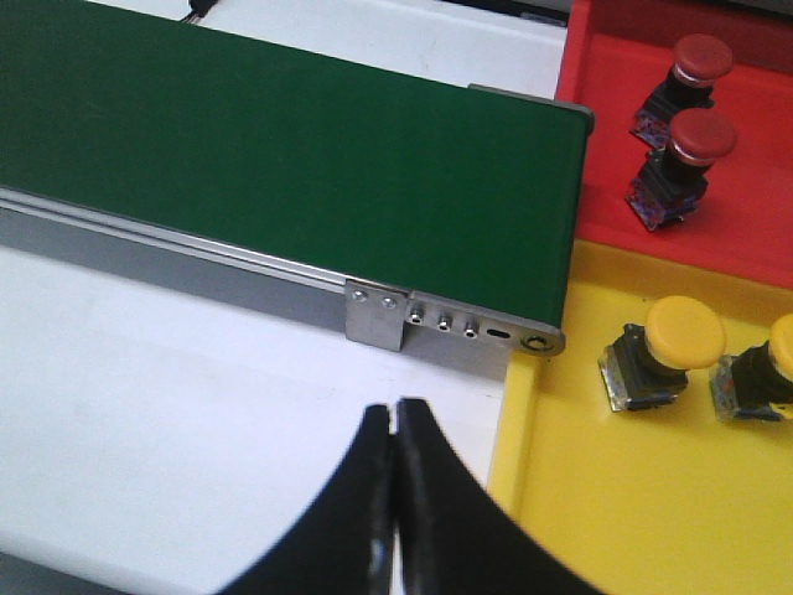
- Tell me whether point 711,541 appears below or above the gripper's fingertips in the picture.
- Below.
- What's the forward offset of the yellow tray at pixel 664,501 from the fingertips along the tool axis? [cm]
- 16.4cm.
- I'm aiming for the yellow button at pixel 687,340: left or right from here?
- Right.
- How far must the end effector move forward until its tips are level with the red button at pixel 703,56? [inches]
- 12.3in.
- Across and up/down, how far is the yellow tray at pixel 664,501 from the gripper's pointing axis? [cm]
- Right: 13.8cm, then down: 14.8cm.
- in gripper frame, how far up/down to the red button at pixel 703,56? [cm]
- Up: 6.9cm.
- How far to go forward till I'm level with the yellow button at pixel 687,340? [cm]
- 16.2cm.
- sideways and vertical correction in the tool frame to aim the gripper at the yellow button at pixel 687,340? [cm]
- Right: 13.3cm, then down: 5.4cm.
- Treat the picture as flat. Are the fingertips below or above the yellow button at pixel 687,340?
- Below.
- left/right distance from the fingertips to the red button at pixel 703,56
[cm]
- Right: 18.9cm.
